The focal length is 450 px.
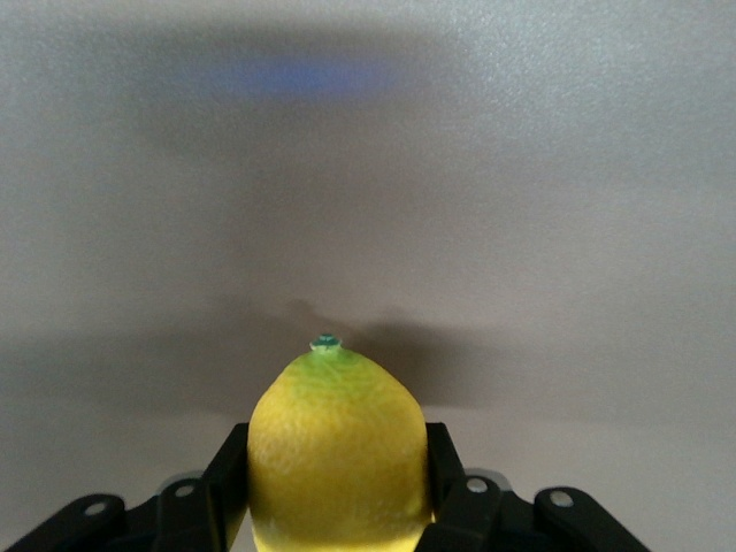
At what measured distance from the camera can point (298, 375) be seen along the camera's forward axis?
0.463 ft

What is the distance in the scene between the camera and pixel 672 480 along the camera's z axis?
0.20 m

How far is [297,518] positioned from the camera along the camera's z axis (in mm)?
121

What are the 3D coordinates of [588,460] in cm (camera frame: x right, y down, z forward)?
(9.5, 8.0, 19.3)

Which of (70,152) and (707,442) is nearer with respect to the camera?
(70,152)

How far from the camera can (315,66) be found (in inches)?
5.11

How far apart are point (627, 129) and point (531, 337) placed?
0.08 meters

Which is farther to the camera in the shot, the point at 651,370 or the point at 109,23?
the point at 651,370

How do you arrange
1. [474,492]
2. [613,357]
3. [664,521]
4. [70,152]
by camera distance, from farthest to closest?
1. [664,521]
2. [613,357]
3. [70,152]
4. [474,492]

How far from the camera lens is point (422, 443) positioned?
0.449 ft

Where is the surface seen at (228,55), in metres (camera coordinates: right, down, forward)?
(-0.042, -0.065, 0.129)

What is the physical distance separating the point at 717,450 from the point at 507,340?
4.31 inches

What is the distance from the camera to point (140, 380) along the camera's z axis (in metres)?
0.18

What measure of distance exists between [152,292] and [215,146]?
0.201 feet

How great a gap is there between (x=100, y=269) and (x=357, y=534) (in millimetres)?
126

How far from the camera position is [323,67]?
0.13 meters

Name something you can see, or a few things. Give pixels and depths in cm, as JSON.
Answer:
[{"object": "lemon", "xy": [337, 454], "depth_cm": 12.4}]

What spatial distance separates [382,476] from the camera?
12.4 centimetres
